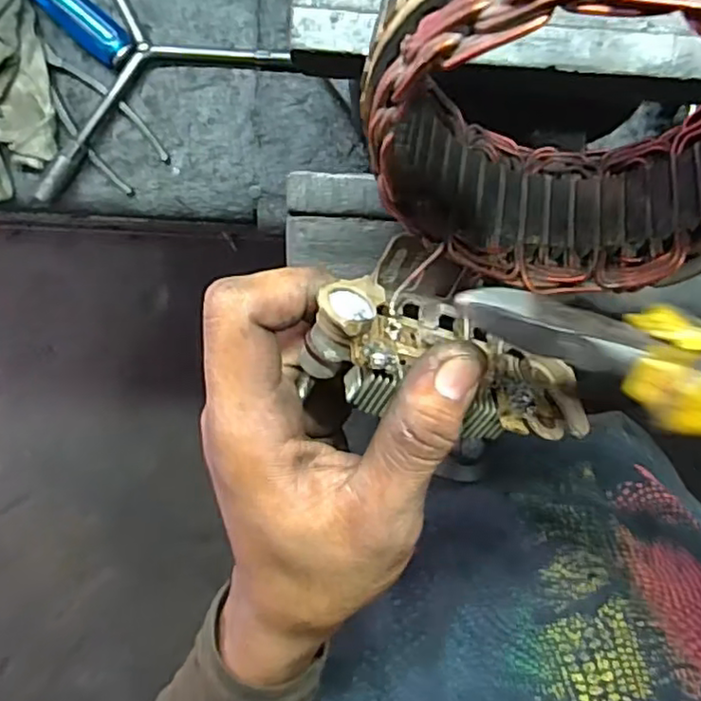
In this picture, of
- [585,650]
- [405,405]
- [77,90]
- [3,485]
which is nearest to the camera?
[405,405]

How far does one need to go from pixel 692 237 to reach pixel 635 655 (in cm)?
19.0

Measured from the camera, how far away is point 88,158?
498mm

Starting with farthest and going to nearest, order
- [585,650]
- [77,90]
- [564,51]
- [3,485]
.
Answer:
[3,485] → [77,90] → [585,650] → [564,51]

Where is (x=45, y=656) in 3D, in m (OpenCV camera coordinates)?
(-0.695, 0.701, 1.586)

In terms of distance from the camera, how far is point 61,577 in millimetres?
1543

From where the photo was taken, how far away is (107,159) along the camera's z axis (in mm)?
505

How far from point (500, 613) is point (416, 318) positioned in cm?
19.0

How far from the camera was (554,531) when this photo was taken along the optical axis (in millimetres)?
360

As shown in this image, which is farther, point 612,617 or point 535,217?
point 612,617

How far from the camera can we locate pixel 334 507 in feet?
0.686

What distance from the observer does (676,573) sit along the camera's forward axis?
1.141ft

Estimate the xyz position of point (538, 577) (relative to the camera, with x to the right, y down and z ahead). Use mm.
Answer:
(102, 122, 347)

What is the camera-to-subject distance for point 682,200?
7.56 inches

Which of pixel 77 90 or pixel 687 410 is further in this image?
pixel 77 90

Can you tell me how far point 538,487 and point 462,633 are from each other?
0.131m

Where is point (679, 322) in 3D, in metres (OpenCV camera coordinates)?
(0.095, -0.008, 0.180)

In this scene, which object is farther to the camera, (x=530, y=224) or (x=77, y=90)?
(x=77, y=90)

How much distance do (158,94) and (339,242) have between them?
326 millimetres

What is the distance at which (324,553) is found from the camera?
20.9cm

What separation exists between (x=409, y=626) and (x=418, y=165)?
266mm

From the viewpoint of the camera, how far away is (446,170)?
0.672ft

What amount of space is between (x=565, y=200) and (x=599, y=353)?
71 mm
